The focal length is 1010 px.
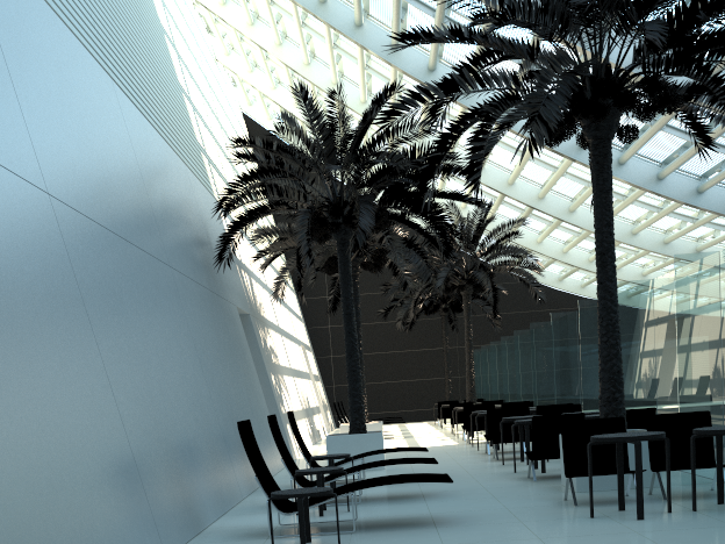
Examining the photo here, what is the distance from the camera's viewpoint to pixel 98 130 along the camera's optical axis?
12.2m

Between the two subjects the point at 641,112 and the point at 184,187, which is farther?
the point at 184,187

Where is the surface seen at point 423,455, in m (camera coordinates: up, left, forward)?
(-3.68, -1.26, 20.59)

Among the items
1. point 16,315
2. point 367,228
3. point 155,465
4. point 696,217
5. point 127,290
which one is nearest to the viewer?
point 16,315

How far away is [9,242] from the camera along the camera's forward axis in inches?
295

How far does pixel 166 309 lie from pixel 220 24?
2334 cm

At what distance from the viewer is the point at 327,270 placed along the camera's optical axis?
24.1m

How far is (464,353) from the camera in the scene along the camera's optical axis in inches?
1681

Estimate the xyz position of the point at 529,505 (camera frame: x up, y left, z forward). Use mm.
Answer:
(-2486, -1826, 10819)

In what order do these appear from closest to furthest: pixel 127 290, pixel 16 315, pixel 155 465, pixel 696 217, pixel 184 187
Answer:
pixel 16 315
pixel 155 465
pixel 127 290
pixel 184 187
pixel 696 217

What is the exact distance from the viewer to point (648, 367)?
1466 cm

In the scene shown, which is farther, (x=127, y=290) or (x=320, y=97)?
(x=320, y=97)

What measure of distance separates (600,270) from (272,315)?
1632 cm

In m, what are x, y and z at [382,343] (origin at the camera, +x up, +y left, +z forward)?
(-2.94, -0.85, 42.83)

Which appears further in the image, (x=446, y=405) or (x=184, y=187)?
(x=446, y=405)

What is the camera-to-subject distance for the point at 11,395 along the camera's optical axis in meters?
6.37

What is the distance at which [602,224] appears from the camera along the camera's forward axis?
1258 cm

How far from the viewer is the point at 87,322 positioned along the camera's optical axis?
347 inches

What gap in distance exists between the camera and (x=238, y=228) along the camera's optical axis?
59.3 feet

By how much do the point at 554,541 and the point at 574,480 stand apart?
12.2 feet

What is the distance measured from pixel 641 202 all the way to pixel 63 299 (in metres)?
21.6

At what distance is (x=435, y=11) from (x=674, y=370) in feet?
34.9

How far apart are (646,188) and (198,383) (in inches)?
570
